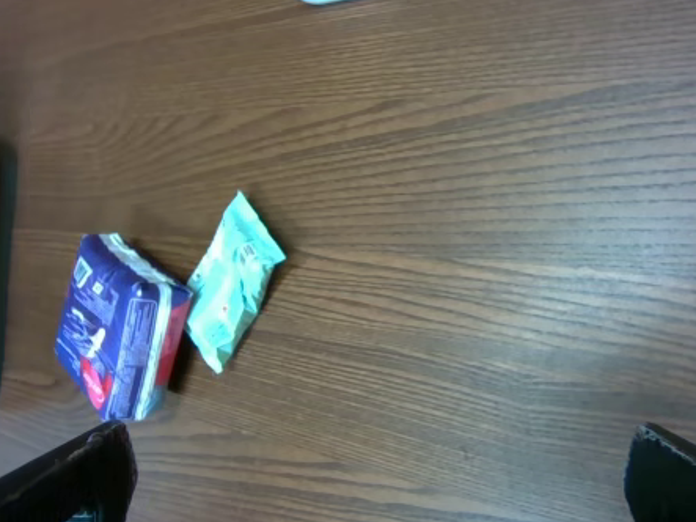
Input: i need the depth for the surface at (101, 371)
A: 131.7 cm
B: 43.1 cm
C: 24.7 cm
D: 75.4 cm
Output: B: 43.1 cm
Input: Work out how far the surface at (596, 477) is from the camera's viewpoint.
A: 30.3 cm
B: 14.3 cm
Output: A: 30.3 cm
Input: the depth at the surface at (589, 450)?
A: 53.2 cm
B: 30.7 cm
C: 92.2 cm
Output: B: 30.7 cm
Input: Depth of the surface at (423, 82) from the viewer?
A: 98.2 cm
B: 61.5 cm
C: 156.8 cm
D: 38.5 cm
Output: D: 38.5 cm
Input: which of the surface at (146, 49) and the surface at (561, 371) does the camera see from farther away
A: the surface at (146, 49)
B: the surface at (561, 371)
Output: A: the surface at (146, 49)
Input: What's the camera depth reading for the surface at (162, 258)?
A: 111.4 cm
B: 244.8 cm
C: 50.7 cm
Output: C: 50.7 cm
